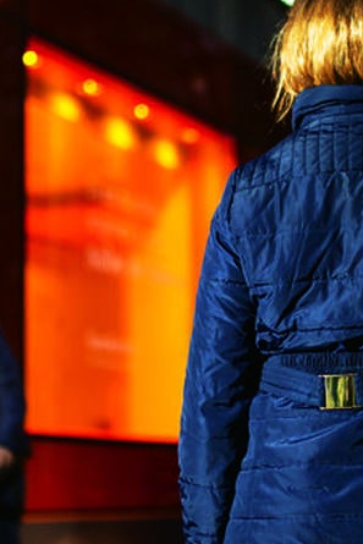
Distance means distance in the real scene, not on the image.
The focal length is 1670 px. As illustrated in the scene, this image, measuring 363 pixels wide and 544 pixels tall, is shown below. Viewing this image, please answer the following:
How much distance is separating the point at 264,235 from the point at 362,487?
0.45 m

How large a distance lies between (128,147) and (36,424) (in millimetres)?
2761

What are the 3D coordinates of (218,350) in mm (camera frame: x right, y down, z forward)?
(60, 129, 2751)

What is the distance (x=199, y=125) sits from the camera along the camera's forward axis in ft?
46.4

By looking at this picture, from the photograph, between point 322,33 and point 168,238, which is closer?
point 322,33

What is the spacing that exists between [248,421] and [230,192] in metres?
0.39

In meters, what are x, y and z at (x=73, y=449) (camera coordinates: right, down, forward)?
(-0.75, 1.24, 11.70)

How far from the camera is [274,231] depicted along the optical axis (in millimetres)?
2732

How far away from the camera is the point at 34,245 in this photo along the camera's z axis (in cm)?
1166

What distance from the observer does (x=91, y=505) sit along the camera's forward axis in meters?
11.8

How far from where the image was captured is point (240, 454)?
2741 mm

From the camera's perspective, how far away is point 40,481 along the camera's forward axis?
11.1 metres

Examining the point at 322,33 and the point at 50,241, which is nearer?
the point at 322,33

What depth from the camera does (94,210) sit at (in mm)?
12704

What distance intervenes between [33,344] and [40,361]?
0.54 feet

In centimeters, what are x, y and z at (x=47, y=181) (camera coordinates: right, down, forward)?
(-96, -64, 1194)

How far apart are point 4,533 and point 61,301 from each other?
4755 millimetres

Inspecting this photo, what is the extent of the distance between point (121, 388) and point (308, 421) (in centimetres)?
1038

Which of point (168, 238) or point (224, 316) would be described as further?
point (168, 238)

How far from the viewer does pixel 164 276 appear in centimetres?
1383

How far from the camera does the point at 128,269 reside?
13222 mm
